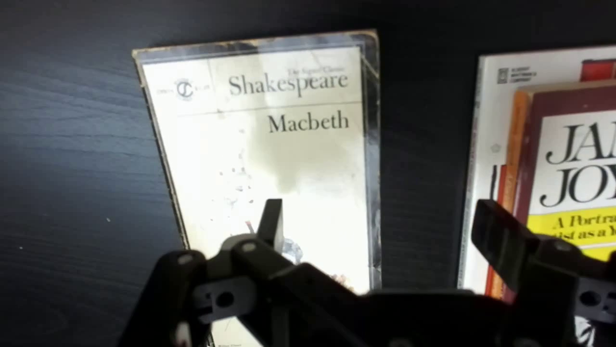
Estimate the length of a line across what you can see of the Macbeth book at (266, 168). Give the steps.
Physical span ≈ 11.3 cm
Edge pixels: (167, 176), (379, 160)
Apparent span = √((379 − 167)² + (176 − 160)²) = 213 px
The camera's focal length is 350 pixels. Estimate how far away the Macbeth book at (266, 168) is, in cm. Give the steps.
Distance = focal length × physical span / apparent span = 350 × 11.3 / 213 = 18.6 cm
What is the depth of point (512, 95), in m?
0.175
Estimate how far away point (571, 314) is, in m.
0.079
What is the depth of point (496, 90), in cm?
17.5
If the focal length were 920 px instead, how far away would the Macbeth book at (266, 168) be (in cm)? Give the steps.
Distance = focal length × physical span / apparent span = 920 × 11.3 / 213 = 48.8 cm
